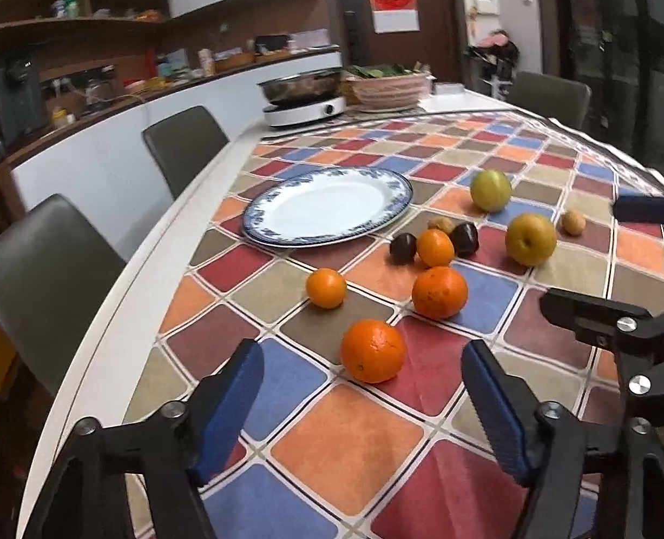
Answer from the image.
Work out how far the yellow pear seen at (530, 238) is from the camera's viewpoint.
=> 240 millimeters
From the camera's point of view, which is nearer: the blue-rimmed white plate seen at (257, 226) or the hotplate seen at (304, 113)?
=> The blue-rimmed white plate
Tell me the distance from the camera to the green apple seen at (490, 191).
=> 322 millimeters
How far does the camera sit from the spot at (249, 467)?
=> 171 millimeters
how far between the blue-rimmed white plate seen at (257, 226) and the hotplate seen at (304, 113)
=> 579 millimeters
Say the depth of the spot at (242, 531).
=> 137 millimeters
